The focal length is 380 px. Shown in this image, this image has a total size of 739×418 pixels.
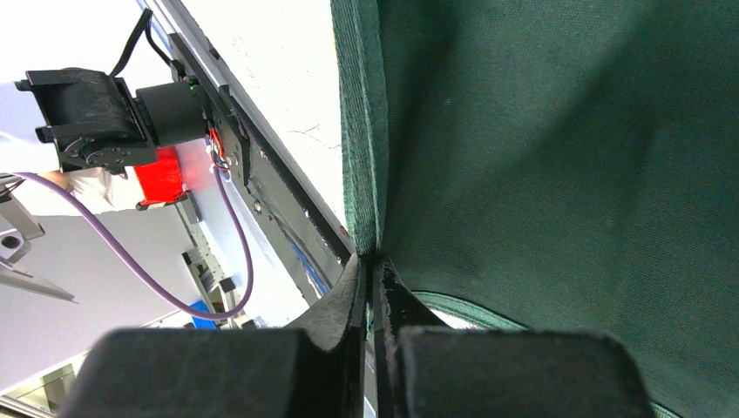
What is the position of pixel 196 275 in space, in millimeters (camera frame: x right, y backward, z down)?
(-1068, -2268, 376)

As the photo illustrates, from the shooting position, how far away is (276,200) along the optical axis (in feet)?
1.164

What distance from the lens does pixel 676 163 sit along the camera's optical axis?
0.303 feet

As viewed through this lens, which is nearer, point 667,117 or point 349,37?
point 667,117

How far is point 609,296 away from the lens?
12.1cm

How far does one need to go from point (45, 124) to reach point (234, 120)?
0.484 feet

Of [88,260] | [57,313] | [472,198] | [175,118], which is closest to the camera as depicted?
[472,198]

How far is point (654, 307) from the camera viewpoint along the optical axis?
11.0cm

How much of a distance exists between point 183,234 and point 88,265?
50.4cm

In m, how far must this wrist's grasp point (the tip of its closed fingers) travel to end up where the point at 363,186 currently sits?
0.037

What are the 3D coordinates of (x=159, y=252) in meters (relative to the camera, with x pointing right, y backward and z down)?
(-1.269, -2.219, 0.230)

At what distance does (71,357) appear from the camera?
1.807 m

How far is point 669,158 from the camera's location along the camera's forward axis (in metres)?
0.093

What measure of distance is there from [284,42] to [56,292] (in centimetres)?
90.7

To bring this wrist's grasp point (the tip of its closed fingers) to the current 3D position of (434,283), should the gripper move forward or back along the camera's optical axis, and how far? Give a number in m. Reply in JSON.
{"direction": "forward", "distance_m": 0.022}

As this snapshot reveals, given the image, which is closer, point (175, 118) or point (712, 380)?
point (712, 380)

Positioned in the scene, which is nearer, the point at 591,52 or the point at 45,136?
the point at 591,52

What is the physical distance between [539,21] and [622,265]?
76 mm

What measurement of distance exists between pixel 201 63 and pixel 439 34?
34.9 centimetres

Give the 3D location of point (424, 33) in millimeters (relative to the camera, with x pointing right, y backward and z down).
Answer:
(18, -133, -64)

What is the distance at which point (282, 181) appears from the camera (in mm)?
324

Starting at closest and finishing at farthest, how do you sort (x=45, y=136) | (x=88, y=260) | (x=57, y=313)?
(x=45, y=136)
(x=57, y=313)
(x=88, y=260)

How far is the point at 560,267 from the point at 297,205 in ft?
0.745

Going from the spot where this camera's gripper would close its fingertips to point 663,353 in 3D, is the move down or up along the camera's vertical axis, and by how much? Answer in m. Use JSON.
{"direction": "down", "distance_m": 0.024}

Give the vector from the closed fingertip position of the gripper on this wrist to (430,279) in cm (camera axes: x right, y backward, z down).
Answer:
(2.7, -2.2, 1.2)

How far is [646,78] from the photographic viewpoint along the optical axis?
0.295 feet

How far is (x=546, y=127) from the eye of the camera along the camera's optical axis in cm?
11.4
